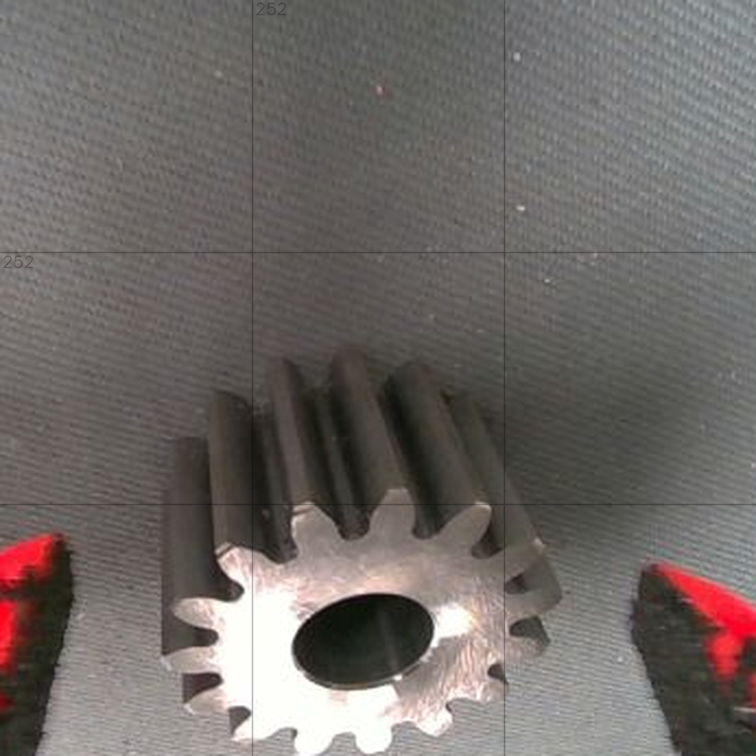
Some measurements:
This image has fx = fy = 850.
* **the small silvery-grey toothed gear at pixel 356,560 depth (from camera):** 3in
